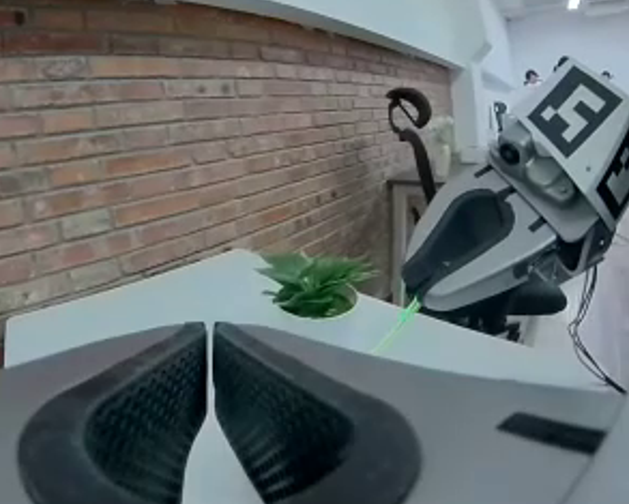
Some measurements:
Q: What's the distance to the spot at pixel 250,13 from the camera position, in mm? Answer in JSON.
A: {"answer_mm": 828}
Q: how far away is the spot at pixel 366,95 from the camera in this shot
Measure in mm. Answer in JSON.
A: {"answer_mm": 1468}
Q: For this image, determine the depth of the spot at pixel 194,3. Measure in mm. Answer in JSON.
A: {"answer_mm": 662}
